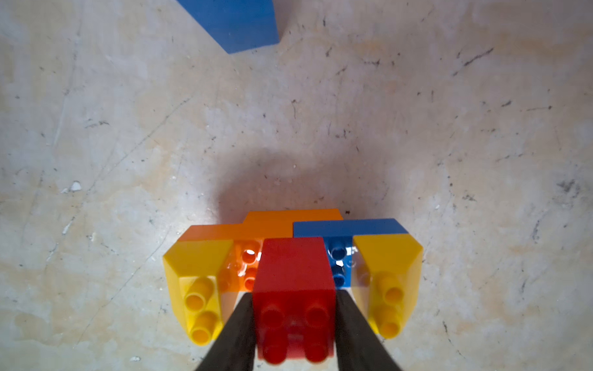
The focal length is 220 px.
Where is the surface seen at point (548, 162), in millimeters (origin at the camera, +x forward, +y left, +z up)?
(158, -178, 15)

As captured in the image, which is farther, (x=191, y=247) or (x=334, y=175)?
(x=334, y=175)

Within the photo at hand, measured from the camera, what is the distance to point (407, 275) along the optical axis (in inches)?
3.80

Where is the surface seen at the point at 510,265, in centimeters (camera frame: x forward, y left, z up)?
(17.7, -17.0, -5.9)

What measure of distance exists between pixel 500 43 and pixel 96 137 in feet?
0.87

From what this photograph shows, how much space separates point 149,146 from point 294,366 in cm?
20.3

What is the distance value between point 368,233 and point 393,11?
124 millimetres

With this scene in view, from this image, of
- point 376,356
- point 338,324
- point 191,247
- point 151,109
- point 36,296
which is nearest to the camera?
point 376,356

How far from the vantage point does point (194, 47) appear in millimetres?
132

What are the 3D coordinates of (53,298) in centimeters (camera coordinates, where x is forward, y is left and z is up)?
(16.9, 19.1, -8.2)

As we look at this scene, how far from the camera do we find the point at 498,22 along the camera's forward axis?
13.5 cm

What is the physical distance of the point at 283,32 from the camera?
0.13 meters

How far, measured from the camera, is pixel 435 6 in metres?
0.13

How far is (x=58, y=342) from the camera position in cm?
17.9

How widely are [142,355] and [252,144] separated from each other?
19.3 cm

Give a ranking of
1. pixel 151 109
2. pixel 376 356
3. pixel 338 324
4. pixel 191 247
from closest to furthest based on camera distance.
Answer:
1. pixel 376 356
2. pixel 338 324
3. pixel 191 247
4. pixel 151 109

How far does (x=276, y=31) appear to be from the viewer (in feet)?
0.38

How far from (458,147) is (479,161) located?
0.02 metres

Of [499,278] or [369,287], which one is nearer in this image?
[369,287]

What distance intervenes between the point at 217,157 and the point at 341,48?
103mm

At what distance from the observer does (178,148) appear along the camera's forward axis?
14.6cm

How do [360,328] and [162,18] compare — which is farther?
[162,18]

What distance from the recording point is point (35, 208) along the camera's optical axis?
15.2 centimetres
